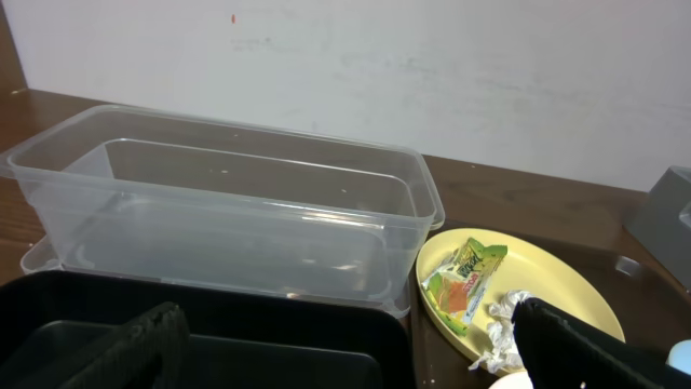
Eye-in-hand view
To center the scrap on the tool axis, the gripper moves thirteen centimetres to the right and sixteen centimetres down.
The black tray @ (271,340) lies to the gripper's left.
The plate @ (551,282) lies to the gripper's right.
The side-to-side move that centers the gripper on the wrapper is eleven centimetres to the right.
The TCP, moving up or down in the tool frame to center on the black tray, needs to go fourteen centimetres down.
